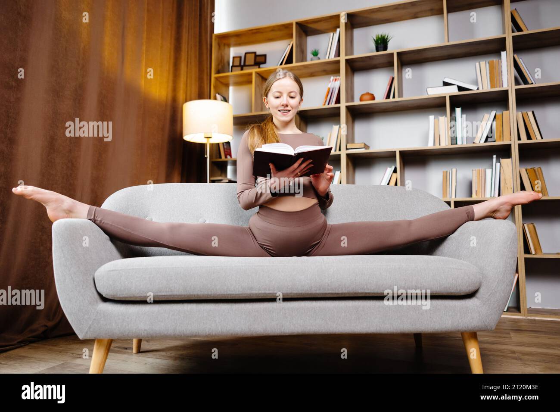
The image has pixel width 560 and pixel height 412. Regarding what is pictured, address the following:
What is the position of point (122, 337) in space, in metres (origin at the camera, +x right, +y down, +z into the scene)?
(-0.47, 0.39, 1.21)

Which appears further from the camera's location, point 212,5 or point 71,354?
point 212,5

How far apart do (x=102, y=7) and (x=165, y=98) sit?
74cm

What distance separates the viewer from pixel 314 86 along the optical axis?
3.59m

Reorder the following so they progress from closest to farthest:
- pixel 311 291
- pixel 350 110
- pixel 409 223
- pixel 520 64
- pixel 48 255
pixel 311 291
pixel 409 223
pixel 48 255
pixel 520 64
pixel 350 110

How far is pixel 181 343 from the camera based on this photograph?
1856 millimetres

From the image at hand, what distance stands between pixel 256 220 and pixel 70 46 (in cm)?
162

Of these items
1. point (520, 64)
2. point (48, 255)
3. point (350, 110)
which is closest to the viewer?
point (48, 255)

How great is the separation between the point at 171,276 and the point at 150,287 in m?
0.07

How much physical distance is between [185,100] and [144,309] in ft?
7.92

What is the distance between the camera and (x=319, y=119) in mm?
3561

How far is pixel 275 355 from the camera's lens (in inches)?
66.0

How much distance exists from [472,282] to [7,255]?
6.48 feet

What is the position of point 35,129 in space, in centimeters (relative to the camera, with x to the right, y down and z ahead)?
(-122, -38, 203)

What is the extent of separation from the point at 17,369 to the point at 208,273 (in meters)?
0.89

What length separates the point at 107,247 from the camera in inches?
52.9

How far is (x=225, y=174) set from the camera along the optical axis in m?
3.71

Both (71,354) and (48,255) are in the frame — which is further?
(48,255)

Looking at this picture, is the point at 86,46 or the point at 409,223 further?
the point at 86,46

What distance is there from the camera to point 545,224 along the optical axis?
290 cm

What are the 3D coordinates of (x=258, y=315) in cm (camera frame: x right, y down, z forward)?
(-6, 33, 121)

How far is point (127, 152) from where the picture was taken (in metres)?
2.69

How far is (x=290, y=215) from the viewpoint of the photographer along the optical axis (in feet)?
4.73
